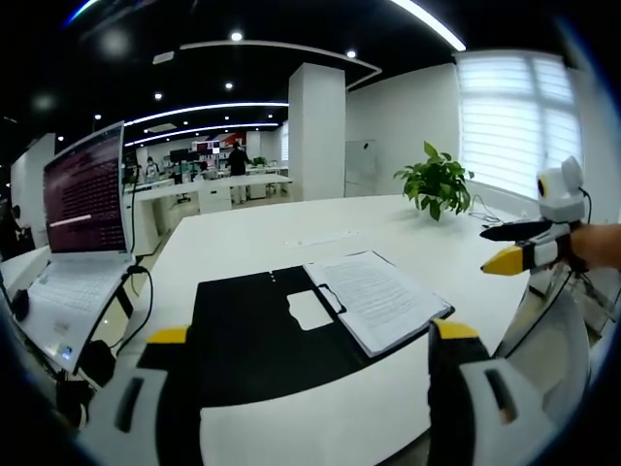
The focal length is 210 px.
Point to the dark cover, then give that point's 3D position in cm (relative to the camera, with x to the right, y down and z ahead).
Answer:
(243, 330), at (-12.0, 16.8, 30.9)

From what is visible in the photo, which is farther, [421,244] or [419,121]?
[419,121]

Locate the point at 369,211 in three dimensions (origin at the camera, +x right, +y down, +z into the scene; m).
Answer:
(0.294, -0.114, 1.034)

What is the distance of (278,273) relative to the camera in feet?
1.60

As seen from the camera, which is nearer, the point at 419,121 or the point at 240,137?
the point at 419,121

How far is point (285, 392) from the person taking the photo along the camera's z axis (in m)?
0.20

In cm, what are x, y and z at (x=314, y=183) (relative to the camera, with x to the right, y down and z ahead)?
(3.0, -74.4, 298.6)

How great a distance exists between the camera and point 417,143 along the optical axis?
2.45 m

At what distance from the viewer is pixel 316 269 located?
1.597 feet

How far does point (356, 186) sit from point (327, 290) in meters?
3.67

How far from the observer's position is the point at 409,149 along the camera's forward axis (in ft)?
8.53

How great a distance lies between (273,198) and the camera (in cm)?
476.5

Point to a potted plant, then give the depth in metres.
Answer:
(438,179), 0.800 metres

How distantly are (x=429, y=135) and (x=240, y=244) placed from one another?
279.8 centimetres

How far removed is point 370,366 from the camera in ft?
0.79

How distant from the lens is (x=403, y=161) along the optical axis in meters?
2.76

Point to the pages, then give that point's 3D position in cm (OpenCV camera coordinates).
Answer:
(374,297), at (12.1, 12.8, 37.9)

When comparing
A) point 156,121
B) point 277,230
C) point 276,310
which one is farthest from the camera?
point 156,121

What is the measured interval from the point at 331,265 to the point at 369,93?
3908 millimetres

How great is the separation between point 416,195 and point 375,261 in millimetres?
514
